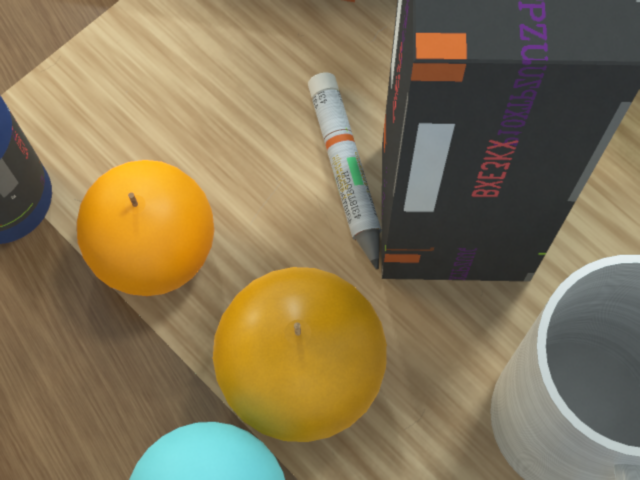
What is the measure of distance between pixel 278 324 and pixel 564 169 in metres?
0.127

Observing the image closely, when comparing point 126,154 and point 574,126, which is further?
point 126,154

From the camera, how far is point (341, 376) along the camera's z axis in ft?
1.387

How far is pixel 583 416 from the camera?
474 millimetres

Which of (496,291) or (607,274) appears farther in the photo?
(496,291)

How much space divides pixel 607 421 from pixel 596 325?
47mm

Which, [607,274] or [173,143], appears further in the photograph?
[173,143]

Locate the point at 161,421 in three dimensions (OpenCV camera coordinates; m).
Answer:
(-0.071, 0.082, 0.480)

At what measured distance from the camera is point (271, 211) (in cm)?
51.4

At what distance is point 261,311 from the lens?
42.9 cm

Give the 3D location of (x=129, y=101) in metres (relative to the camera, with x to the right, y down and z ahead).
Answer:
(-0.096, -0.070, 0.536)

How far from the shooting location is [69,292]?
50.1 cm

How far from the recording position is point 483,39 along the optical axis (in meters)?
0.313

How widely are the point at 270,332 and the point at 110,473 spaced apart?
0.110m

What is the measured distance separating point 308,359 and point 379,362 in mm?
34

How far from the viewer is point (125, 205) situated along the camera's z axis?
1.492 feet

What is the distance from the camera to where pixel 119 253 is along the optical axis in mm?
454

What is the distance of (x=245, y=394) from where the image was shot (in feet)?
1.404

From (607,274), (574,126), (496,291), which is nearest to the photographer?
(574,126)

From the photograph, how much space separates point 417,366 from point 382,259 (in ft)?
0.170

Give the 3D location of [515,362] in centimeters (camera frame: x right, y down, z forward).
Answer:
(7.7, 4.8, 42.1)

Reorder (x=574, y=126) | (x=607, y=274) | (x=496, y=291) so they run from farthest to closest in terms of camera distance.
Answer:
(x=496, y=291)
(x=607, y=274)
(x=574, y=126)

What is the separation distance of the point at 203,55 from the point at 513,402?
0.796 ft
